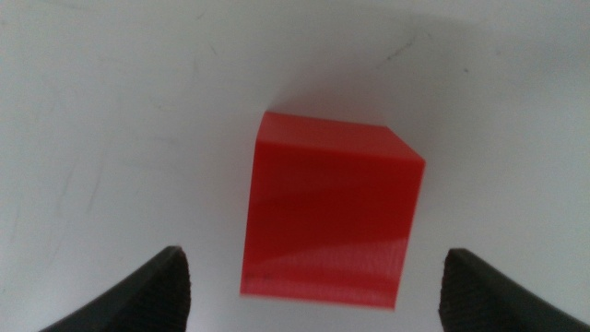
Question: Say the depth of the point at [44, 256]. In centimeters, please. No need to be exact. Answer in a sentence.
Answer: The depth is 17 centimetres.

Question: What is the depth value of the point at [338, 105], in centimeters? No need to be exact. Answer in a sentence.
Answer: I'd estimate 16 centimetres.

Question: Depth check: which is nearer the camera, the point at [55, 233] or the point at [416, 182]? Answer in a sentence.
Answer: The point at [416, 182] sits closer.

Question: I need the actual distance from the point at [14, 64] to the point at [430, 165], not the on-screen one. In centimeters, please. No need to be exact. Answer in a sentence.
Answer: I get 16 centimetres.

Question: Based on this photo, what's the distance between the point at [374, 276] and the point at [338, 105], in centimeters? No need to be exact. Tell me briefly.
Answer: Estimated: 7 centimetres.

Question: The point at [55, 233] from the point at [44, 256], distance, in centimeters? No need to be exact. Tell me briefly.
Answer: Looks like 1 centimetre.

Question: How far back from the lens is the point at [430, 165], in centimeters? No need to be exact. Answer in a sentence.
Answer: Its depth is about 16 centimetres.

